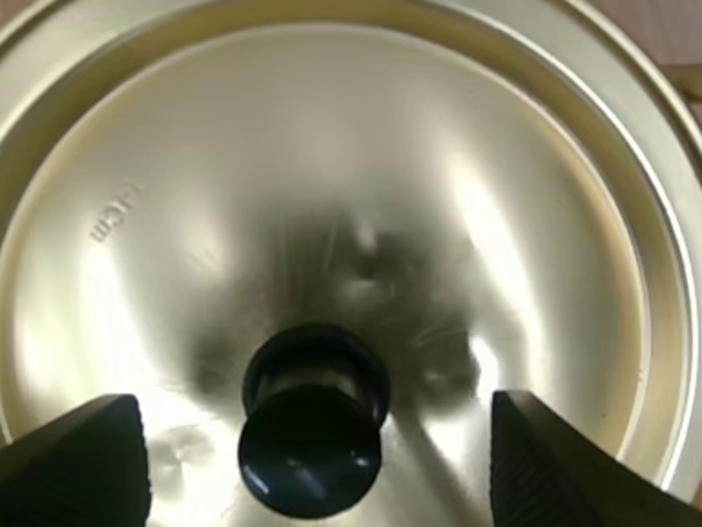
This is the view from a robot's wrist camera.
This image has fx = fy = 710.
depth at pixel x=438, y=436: 14.5 cm
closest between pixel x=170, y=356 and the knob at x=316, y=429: The knob at x=316, y=429
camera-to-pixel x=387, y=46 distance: 12.9 cm
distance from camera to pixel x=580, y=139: 13.1 cm
